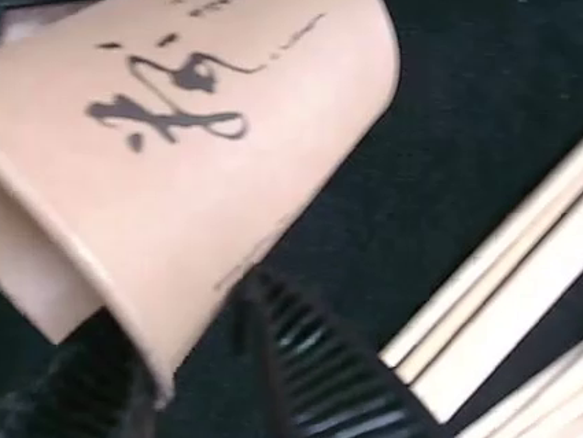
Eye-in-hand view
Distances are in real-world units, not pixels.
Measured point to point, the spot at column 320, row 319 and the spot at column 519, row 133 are 126 mm apart.
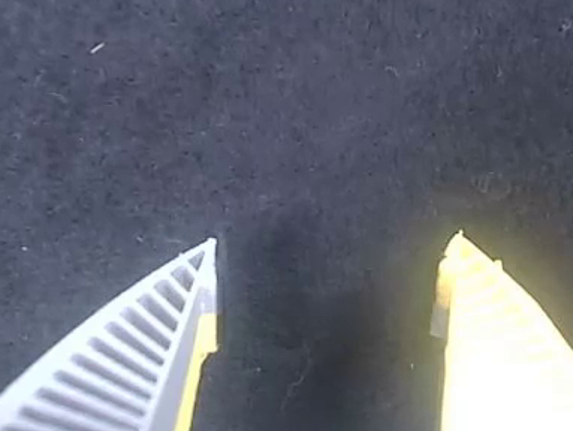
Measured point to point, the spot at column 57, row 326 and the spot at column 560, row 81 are 126 mm apart.
